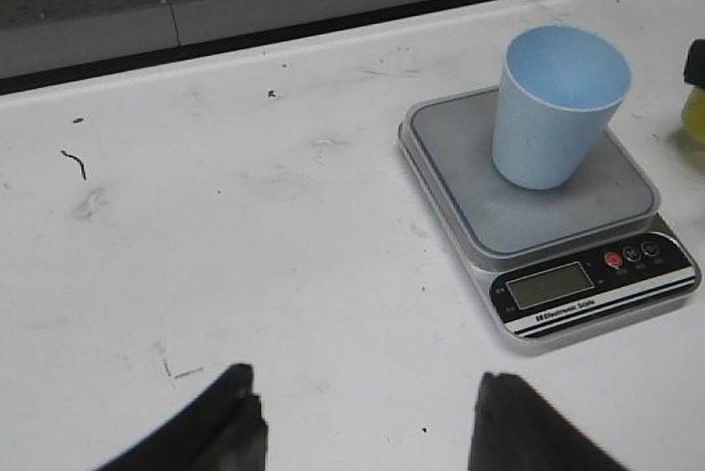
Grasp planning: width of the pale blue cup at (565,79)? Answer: 2.5 inches.
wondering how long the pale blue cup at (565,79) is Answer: 3.9 inches.
